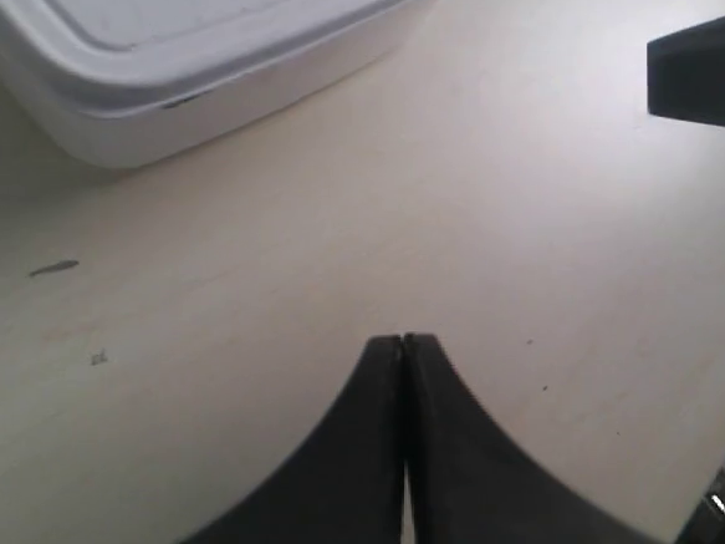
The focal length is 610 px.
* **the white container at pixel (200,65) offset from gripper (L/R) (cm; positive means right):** -5.2
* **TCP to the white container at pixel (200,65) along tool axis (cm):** 6.3
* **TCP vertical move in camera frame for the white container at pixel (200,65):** up
